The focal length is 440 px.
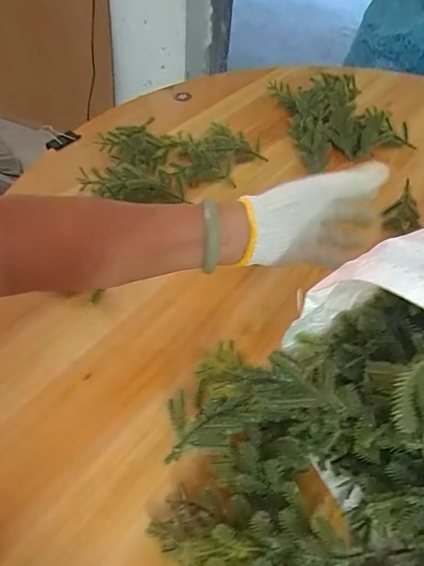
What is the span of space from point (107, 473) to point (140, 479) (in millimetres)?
29

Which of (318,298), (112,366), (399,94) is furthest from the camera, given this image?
(399,94)

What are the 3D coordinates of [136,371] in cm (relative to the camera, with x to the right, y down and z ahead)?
(-7.9, 9.2, 45.7)

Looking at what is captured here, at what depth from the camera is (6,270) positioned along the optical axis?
1.085 feet

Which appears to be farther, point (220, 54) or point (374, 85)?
point (220, 54)

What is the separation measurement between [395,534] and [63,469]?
0.900 feet

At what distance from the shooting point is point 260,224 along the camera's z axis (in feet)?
1.268

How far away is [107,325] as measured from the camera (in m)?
0.481

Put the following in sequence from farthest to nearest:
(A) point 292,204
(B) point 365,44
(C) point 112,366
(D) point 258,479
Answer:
(B) point 365,44 > (C) point 112,366 > (A) point 292,204 > (D) point 258,479

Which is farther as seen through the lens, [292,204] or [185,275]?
[185,275]

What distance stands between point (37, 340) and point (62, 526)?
0.184 m

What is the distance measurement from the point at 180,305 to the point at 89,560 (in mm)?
262

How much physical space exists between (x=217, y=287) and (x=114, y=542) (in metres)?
0.285

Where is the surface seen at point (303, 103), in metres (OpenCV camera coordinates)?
(0.161, -0.315, 0.762)

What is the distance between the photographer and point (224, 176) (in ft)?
2.154

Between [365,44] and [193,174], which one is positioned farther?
[365,44]

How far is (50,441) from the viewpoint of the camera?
0.395m

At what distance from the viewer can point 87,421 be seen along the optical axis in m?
0.413

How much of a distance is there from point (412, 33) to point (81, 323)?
1.013 meters

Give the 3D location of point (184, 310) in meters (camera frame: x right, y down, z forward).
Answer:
(-0.033, 0.032, 0.509)

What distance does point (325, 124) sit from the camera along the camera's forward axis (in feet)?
2.306

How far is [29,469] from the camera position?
1.245 feet

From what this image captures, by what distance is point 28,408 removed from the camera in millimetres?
416
